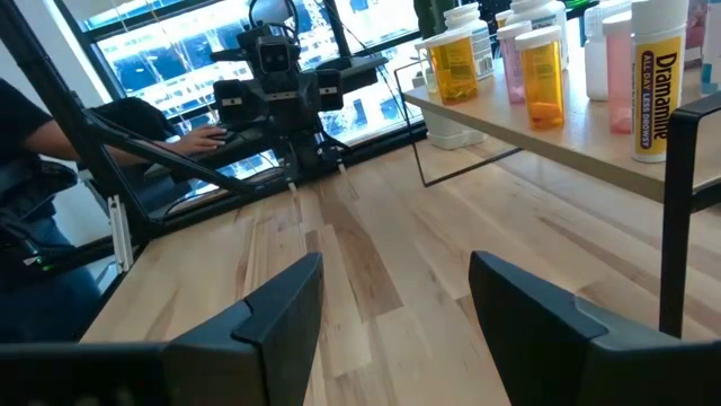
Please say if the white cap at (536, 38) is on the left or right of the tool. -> It's right for the white cap at (536, 38).
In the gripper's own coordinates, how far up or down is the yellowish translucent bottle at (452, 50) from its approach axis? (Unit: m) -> Move 0.071 meters up.
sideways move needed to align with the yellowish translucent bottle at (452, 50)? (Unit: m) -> It comes to 0.069 meters right.
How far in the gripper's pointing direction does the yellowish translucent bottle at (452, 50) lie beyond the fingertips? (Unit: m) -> The yellowish translucent bottle at (452, 50): 0.281 meters.
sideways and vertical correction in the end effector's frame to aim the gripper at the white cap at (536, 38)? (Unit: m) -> It's 0.094 meters right and 0.073 meters up in the gripper's frame.
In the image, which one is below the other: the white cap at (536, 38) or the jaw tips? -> In the image, the jaw tips are below the white cap at (536, 38).
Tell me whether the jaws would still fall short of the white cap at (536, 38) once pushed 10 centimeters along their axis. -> Yes
